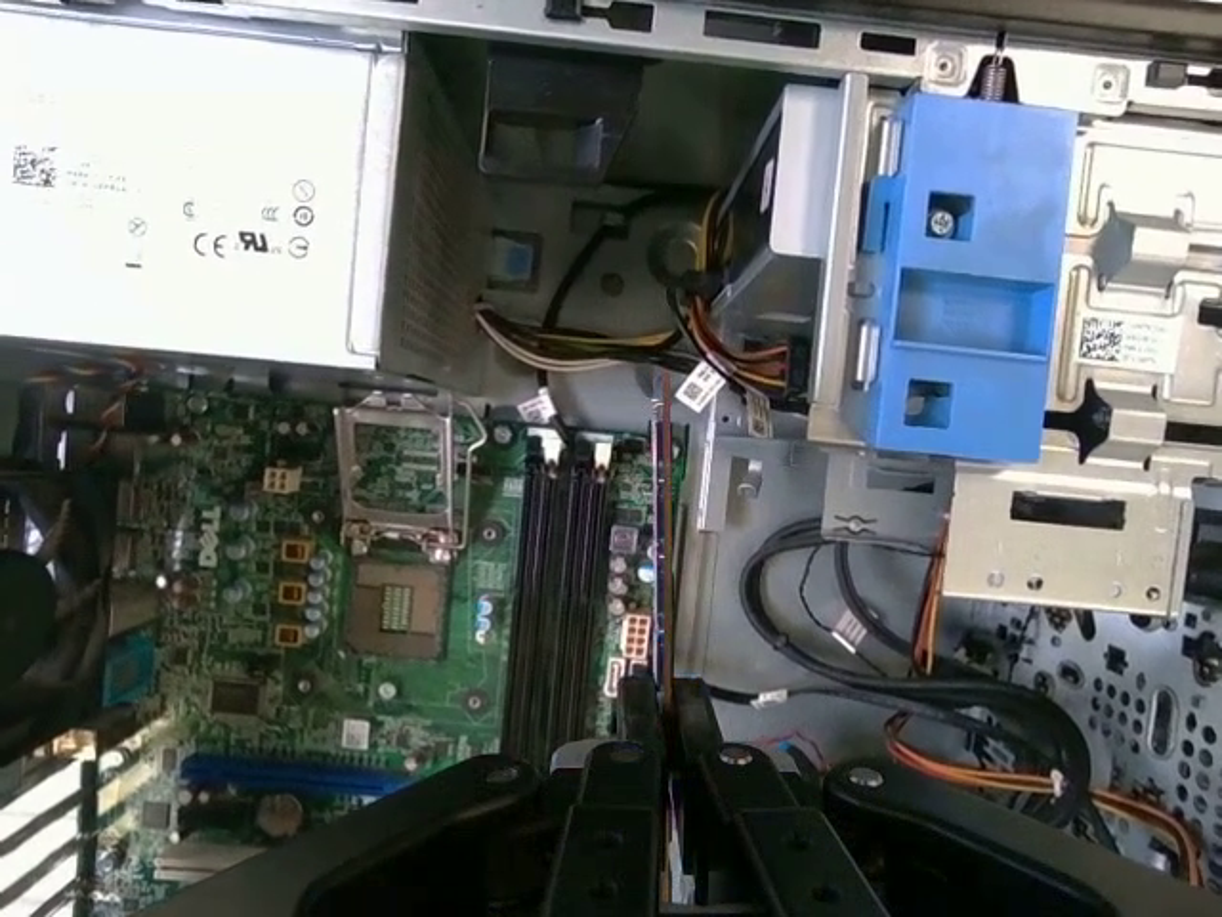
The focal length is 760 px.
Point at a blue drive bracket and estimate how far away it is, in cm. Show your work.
Pixel: (965, 268)
Opposite edges: (936, 455), (978, 100)
Size in pixels = sqrt((978 - 936)^2 + (455 - 100)^2) = 357 px
Real size: about 8.1 cm
Distance = focal length * real size / size in pixels = 760 * 8.1 / 357 = 17.2 cm
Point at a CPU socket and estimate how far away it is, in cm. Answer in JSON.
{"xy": [403, 595], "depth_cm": 32.7}
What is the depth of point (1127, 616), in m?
0.257
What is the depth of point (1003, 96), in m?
0.174
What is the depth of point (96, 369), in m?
0.257
